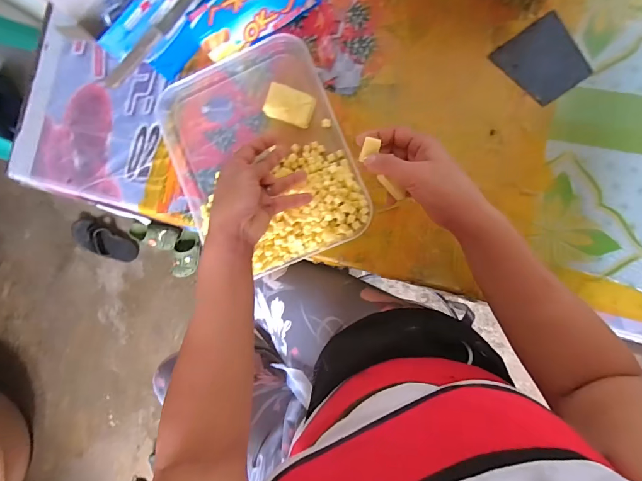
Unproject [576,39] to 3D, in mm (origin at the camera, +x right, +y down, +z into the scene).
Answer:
(333, -261, 465)

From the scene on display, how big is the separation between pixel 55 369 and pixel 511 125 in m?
1.68

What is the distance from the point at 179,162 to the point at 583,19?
0.58m

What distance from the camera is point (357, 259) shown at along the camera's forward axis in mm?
496

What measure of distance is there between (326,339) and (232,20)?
0.45 m

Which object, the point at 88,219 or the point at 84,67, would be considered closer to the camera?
the point at 84,67

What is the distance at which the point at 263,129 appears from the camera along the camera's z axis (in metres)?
0.52

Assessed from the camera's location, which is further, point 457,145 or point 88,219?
point 88,219

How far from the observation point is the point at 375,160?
0.38 m

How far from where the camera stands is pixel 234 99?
1.738 ft

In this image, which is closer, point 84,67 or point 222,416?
point 222,416

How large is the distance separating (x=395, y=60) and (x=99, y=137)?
1.526ft

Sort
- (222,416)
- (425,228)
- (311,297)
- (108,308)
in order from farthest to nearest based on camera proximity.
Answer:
(108,308) → (311,297) → (425,228) → (222,416)

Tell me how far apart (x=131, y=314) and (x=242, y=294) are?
120.6 centimetres

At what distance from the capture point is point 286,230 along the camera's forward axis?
0.48 meters

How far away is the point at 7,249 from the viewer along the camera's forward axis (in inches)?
57.21

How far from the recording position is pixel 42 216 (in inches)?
58.06

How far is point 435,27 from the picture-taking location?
0.49 meters

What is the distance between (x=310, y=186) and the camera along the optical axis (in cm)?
47.3

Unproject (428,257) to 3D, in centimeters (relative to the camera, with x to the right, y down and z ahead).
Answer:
(14.3, 2.3, 47.6)

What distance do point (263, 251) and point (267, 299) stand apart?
0.363 ft

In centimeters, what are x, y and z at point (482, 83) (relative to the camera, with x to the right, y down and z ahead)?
(21.8, -21.2, 48.2)

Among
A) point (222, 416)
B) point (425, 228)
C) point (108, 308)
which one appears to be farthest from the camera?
point (108, 308)
